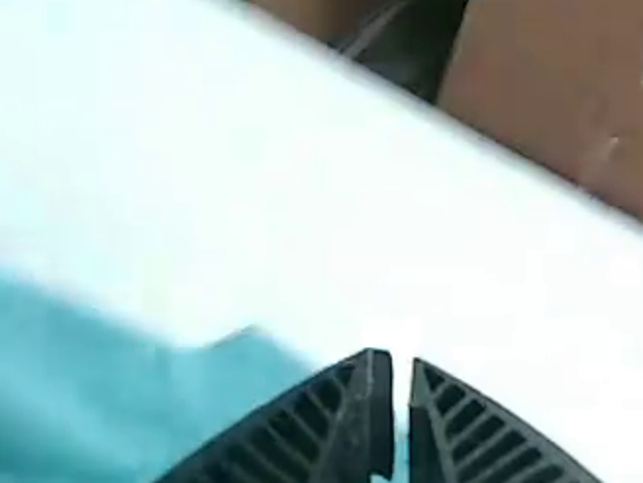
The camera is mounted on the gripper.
* **distance camera to the surface at column 430, row 2:** 2.067 m
* **farther target (the surface at column 161, row 383, the surface at column 230, row 144):** the surface at column 230, row 144
* **the surface at column 230, row 144 to the surface at column 161, row 383 dist:** 0.153 m
* **the surface at column 134, row 118 observed depth:** 0.517 m
* **the surface at column 293, row 326 depth:** 0.447 m
* **range the surface at column 57, row 232 to the surface at column 134, row 118:** 0.086 m
